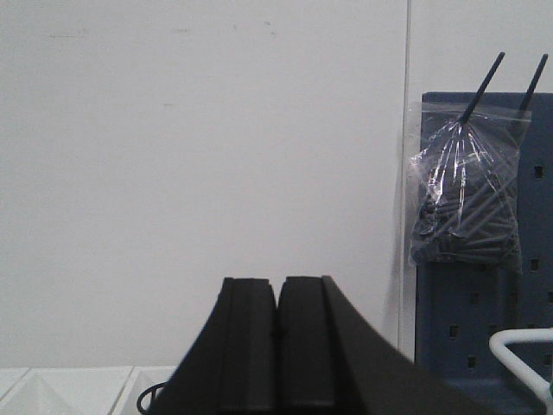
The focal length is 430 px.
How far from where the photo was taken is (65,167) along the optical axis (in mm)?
711

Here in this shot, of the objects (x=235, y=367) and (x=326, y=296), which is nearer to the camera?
(x=235, y=367)

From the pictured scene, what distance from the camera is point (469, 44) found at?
2.386 ft

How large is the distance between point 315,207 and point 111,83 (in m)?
0.398

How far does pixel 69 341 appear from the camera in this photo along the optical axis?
735mm

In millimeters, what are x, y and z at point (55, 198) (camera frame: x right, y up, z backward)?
(-366, -6, -714)

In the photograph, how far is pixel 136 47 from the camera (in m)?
0.703

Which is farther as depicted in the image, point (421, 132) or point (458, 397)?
point (421, 132)

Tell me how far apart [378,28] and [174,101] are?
1.190ft

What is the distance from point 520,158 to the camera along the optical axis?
2.354 feet

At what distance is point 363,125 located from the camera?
0.733 meters

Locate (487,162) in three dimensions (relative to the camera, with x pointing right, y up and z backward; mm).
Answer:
(335, 52, -683)

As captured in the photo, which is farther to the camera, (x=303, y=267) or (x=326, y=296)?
(x=303, y=267)

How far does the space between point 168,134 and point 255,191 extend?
0.173 m

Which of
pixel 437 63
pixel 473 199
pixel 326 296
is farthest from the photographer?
pixel 437 63

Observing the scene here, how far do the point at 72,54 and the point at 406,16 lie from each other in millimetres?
554

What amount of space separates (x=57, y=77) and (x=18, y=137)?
0.117 metres

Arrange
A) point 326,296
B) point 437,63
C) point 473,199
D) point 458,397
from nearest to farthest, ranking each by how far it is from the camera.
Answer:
point 458,397, point 326,296, point 473,199, point 437,63

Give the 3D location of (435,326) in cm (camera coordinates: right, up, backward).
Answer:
(27.2, -22.5, -73.6)

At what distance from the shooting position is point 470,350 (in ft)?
2.437

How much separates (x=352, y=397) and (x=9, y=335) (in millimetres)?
833

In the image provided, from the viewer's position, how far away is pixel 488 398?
0.713m

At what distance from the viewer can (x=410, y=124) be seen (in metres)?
0.727
